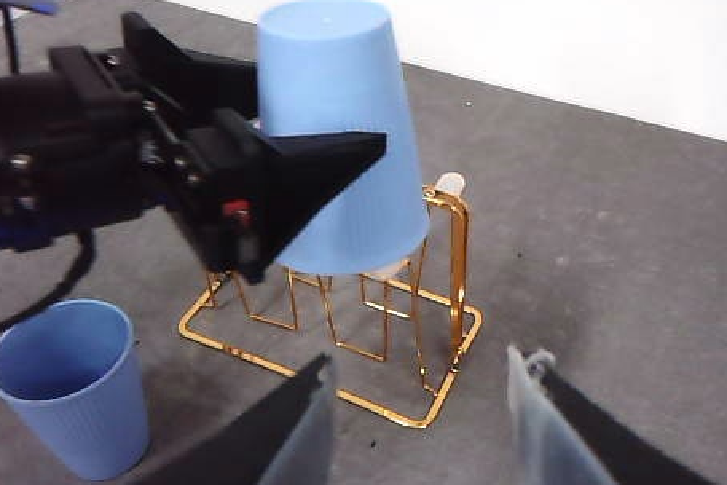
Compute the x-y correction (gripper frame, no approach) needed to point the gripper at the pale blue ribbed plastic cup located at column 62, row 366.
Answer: The gripper should go 0.250 m to the left and 0.188 m down.
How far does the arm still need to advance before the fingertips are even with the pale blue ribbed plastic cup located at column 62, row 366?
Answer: Around 0.307 m to go.
